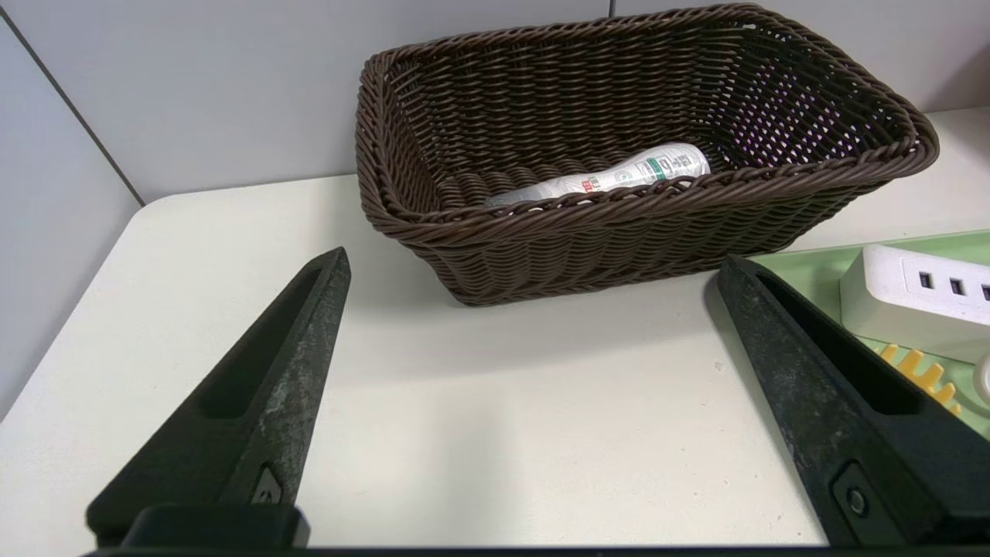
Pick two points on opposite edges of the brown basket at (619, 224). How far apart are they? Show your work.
True size ≈ 29.7 cm
Edges: (359, 186), (915, 108)
Size in pixels = √((915 − 359)² + (186 − 108)²) = 561 px
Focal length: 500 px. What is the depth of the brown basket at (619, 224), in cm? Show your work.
Depth = focal length × true size ÷ size in pixels = 500 × 29.7 ÷ 561 = 26.5 cm
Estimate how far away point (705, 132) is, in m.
0.405
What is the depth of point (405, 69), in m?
0.349
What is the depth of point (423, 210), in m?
0.330
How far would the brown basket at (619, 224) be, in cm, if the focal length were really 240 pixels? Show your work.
Depth = focal length × true size ÷ size in pixels = 240 × 29.7 ÷ 561 = 12.7 cm
